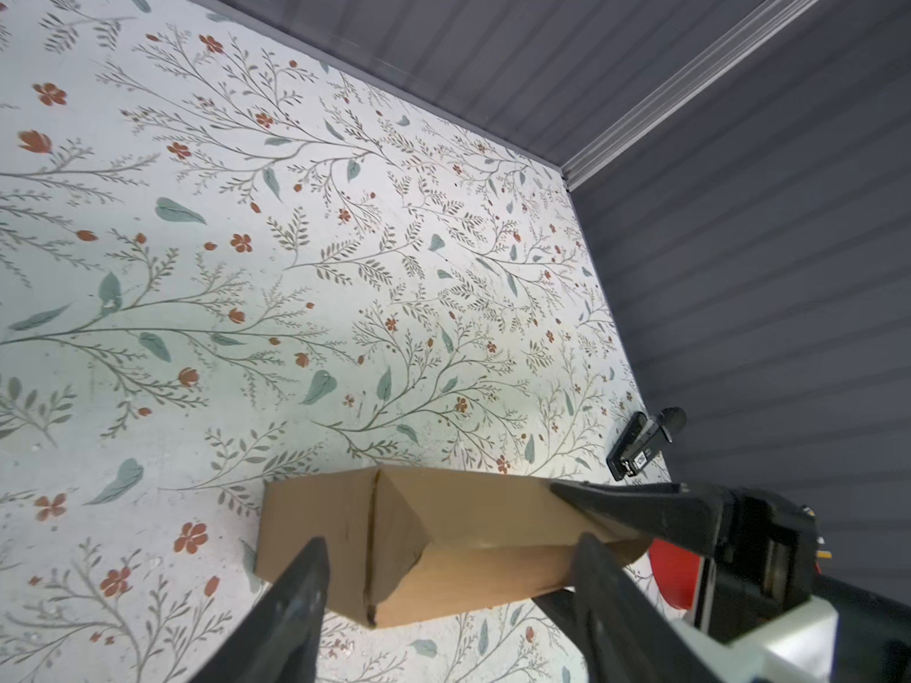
Estimate how far the paper box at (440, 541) sits to the left or right of the gripper tips. Use a full sentence. -> Measured sideways from the fingers, the position of the paper box is 3 mm to the left.
Looking down the gripper's axis, how far ahead of the tips is the paper box? Use a full sentence. -> Only counting the approach direction, the paper box is forward of the fingertip plane by 21 mm.
